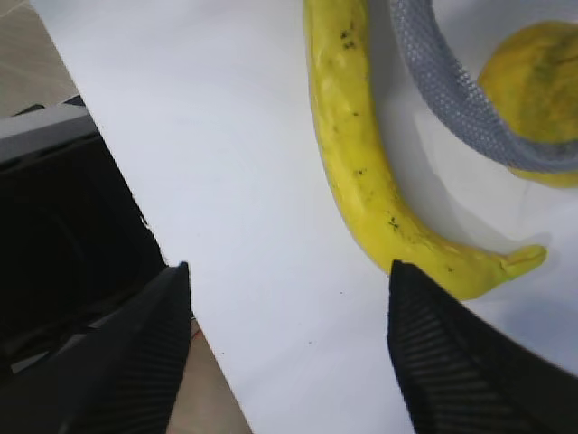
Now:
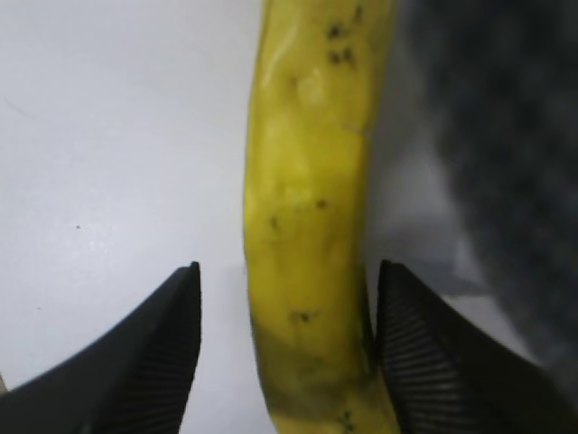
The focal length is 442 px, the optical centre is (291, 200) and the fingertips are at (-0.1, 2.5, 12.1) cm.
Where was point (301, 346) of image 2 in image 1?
[362, 188]
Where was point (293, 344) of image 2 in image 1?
[357, 187]
